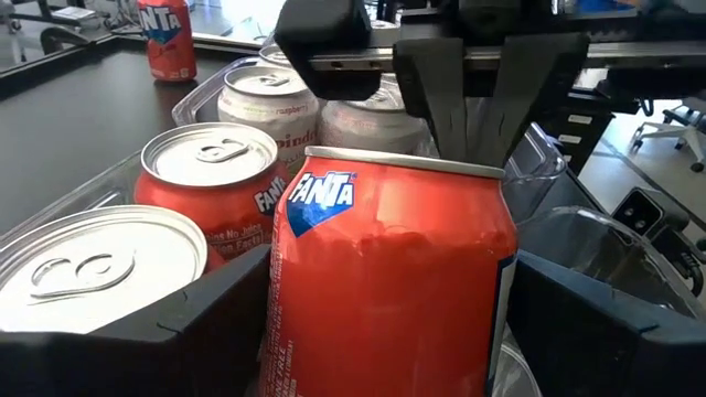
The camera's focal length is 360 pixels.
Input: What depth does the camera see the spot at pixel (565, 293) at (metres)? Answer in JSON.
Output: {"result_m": 0.073}
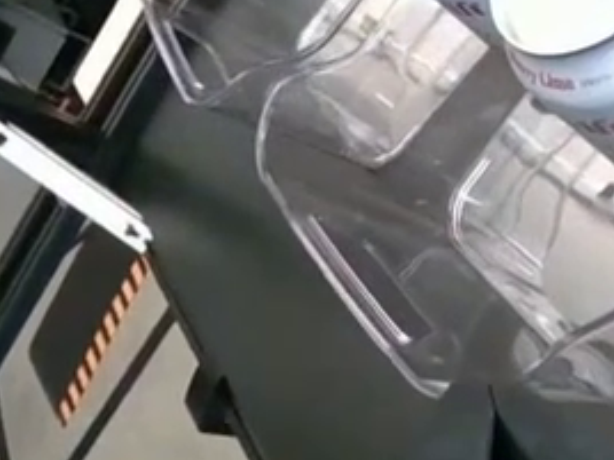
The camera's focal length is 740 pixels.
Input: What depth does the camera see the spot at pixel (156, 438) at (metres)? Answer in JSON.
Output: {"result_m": 1.993}
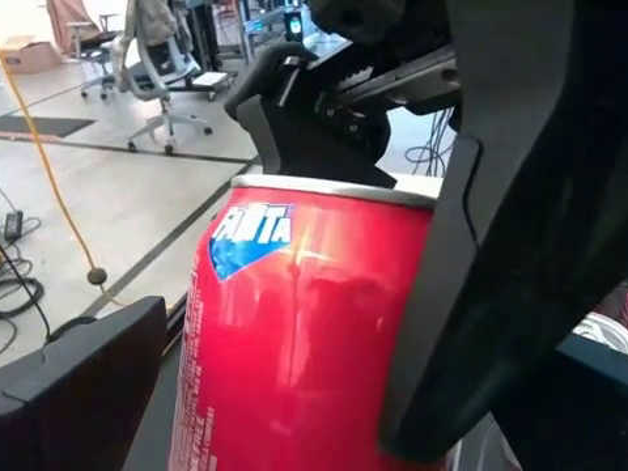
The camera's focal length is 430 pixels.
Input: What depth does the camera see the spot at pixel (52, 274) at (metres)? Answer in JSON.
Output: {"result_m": 1.965}
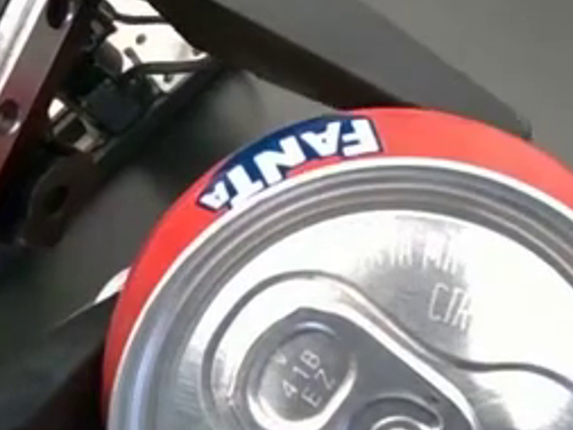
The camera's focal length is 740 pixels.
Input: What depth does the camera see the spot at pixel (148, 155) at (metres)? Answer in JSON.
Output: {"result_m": 0.565}
